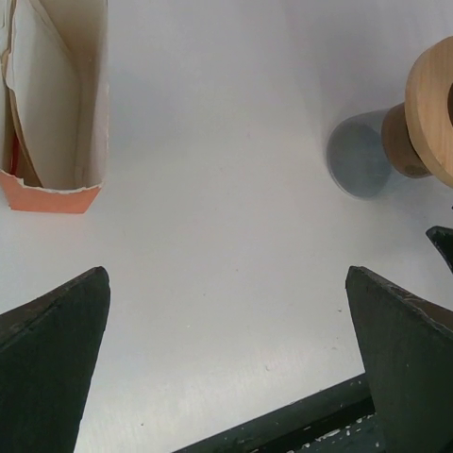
- The box seen at column 45, row 35 — left of the gripper or not?
- Yes
- How far is the box seen at column 45, row 35 beyond where the jaws currently end, along the gripper axis? Tell me briefly.
- Close to 18.4 cm.
